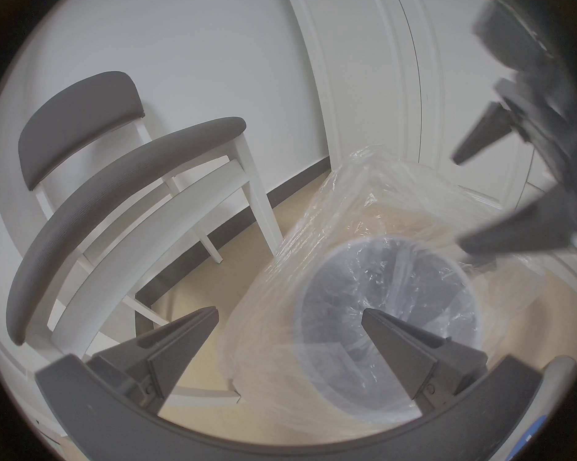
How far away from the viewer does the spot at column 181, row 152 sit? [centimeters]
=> 12.1 cm
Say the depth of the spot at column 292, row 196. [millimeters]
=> 900 mm
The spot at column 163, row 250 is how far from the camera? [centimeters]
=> 13.8 cm
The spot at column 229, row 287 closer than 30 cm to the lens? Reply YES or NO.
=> NO
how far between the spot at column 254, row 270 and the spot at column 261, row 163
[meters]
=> 0.489 m
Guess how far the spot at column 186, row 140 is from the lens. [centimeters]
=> 12.4 cm
